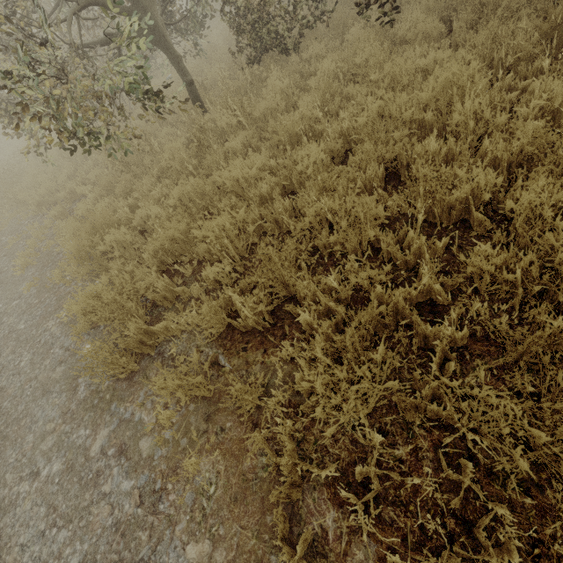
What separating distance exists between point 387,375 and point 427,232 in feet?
5.05

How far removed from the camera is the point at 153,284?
3.82 meters

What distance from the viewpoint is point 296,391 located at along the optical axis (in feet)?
7.86

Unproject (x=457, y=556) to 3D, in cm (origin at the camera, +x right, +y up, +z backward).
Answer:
(96, -149, -153)

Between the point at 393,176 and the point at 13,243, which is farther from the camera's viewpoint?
the point at 13,243

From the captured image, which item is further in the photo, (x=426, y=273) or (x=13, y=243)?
(x=13, y=243)

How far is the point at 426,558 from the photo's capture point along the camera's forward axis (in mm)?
1550

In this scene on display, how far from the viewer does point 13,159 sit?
47.1ft

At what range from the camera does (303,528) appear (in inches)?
72.7

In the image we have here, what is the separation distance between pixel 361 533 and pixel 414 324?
1376 millimetres

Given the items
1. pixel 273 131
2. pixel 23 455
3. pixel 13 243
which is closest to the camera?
pixel 23 455

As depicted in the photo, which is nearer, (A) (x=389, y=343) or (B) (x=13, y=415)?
(A) (x=389, y=343)

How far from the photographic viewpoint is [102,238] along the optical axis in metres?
5.20

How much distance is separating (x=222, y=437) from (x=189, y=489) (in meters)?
0.43

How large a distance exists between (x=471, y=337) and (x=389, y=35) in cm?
663

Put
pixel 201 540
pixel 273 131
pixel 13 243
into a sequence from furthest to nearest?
pixel 13 243, pixel 273 131, pixel 201 540

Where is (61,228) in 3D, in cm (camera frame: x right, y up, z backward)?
(-559, 135, -714)

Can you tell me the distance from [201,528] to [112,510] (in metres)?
0.92

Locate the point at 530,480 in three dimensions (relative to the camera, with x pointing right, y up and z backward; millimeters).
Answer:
(1406, -1127, -1593)

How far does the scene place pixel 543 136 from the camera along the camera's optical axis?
2686 mm

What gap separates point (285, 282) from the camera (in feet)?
9.53

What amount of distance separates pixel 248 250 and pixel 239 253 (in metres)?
0.14

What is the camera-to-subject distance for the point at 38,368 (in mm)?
3992
